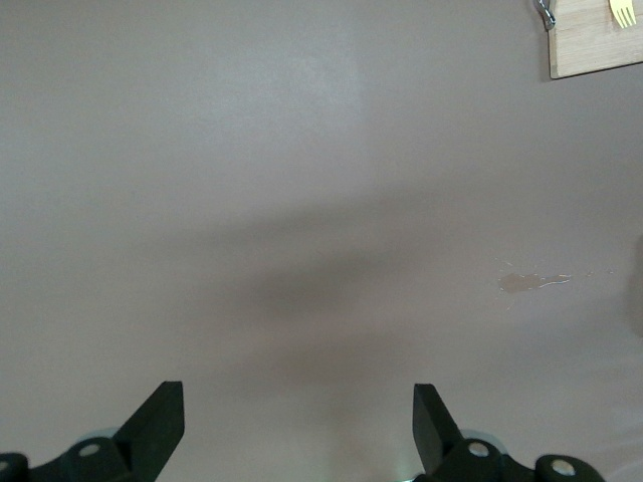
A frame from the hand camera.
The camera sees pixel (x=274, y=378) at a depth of 59.7 cm.
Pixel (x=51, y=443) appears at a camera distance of 60.2 cm.
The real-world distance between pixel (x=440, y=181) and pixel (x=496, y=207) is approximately 9.3 cm.
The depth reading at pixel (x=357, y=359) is 59.8 cm.
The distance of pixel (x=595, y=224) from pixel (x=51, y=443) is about 89.0 cm.
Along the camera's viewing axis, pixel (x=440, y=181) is 53.4 cm out.
